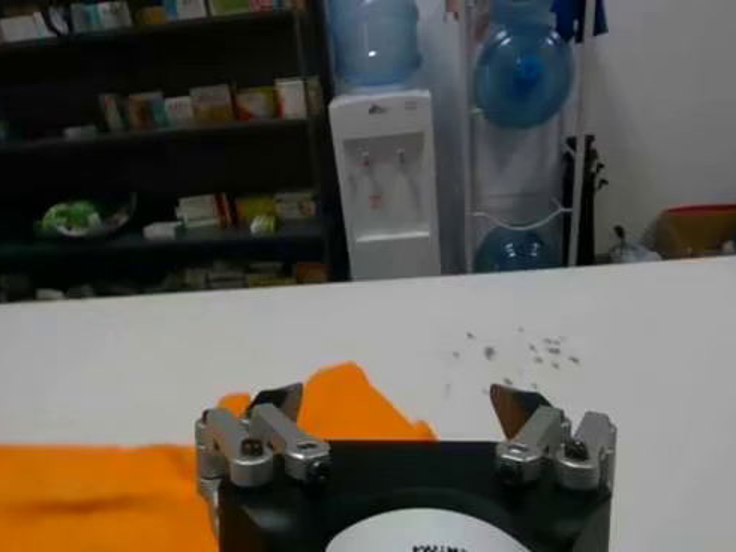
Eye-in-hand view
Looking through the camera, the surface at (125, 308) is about 59 cm away.
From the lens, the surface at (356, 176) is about 149 cm away.
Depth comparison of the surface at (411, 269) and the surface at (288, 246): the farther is the surface at (288, 246).
